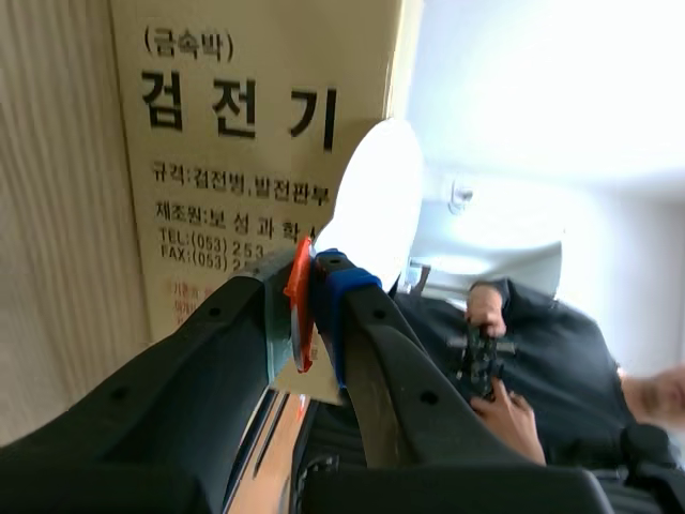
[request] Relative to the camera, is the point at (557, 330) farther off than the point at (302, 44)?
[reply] Yes.
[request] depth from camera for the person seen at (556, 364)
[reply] 95.5 centimetres.
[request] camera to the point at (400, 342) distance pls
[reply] 7.5 centimetres.
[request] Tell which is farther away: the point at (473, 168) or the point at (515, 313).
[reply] The point at (473, 168).
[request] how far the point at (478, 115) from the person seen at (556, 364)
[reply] 149.4 centimetres.
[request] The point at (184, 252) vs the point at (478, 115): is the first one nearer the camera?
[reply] Yes.
